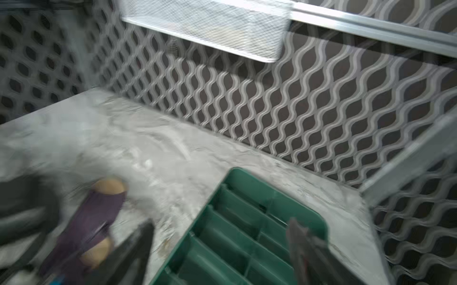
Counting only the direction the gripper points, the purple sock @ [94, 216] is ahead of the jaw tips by one hundred seventy-eight millimetres.
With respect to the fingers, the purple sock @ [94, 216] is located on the left.
